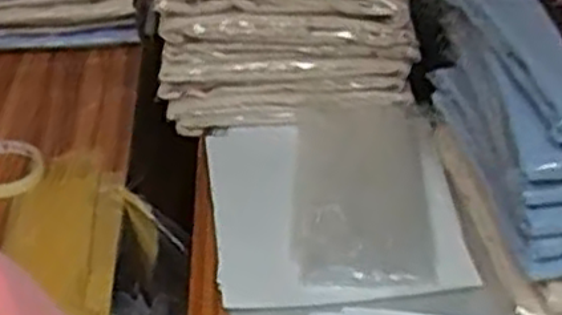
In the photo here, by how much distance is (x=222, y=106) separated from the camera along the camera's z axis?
3.081ft

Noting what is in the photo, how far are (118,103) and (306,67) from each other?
26.4cm

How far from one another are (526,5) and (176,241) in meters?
0.394

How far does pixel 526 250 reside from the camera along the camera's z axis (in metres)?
0.643

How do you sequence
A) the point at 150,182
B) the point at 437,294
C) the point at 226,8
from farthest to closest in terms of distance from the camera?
the point at 150,182, the point at 226,8, the point at 437,294

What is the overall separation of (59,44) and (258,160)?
35.9 centimetres

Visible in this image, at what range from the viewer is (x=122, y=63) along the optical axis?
3.743 feet

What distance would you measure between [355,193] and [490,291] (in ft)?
0.498

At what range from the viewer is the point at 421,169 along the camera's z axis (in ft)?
2.788

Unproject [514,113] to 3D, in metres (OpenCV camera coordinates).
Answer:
(0.164, -0.031, 0.649)

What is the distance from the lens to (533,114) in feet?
2.040

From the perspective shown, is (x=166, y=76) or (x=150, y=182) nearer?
(x=166, y=76)

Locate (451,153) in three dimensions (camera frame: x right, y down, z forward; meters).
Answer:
(0.149, -0.004, 0.807)

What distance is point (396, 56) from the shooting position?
0.919 metres

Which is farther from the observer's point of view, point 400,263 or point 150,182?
point 150,182

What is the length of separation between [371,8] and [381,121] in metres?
0.119

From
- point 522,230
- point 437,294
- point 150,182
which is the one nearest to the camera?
point 522,230

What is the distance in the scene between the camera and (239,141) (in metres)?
0.931

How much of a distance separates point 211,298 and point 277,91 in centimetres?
27.3

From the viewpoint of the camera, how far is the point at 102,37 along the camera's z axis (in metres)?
1.124

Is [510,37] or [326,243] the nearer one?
[510,37]

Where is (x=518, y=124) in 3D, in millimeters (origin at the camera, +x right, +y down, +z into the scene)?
(164, -23, 638)

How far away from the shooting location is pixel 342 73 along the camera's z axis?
0.929 m
